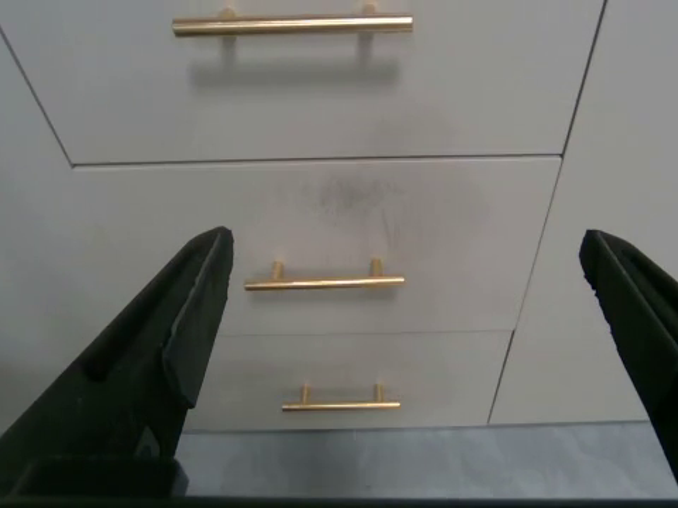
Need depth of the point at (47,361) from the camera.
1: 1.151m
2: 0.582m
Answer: 2
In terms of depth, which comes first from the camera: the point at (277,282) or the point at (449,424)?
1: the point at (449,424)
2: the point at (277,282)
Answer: 2
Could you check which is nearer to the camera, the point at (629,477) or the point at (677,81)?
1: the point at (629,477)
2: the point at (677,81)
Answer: 2
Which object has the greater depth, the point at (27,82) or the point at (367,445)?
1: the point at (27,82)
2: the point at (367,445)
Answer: 2
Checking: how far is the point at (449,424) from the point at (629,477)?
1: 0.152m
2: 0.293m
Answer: 2
